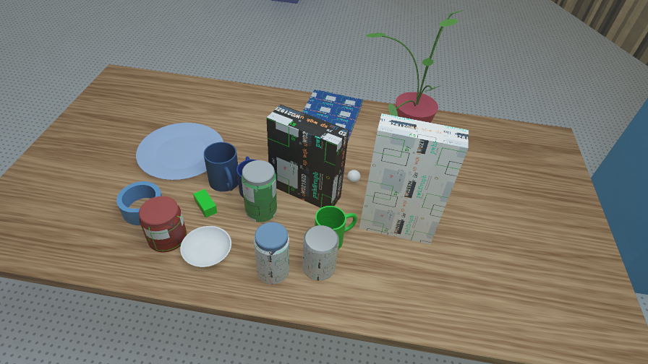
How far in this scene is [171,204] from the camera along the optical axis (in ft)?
3.123

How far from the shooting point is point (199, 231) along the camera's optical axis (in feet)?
3.309

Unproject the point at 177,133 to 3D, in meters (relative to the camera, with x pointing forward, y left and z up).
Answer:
(1.260, 0.424, 0.139)

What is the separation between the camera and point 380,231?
1.053 m

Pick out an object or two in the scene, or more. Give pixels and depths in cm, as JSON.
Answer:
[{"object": "jar", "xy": [162, 224], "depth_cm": 91.8}, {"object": "block", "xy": [205, 203], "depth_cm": 105.6}, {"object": "bowl", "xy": [205, 246], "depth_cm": 99.9}, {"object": "can", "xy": [320, 252], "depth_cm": 88.0}]

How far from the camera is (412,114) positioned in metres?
1.218

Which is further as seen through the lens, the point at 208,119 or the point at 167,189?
the point at 208,119

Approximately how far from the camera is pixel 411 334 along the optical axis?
88.5 centimetres

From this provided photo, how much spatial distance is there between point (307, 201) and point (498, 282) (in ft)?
1.599

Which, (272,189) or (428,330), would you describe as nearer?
(428,330)

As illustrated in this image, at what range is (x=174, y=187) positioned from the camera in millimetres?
1125

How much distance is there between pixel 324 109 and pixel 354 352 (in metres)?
0.892

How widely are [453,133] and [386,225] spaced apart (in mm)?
290

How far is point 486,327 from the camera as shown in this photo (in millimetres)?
904

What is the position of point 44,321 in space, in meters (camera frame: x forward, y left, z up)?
(1.611, 1.034, -0.518)

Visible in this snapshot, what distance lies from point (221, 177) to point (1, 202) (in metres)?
0.533

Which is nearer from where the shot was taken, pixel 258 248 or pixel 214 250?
pixel 258 248

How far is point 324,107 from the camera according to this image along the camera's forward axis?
53.91 inches
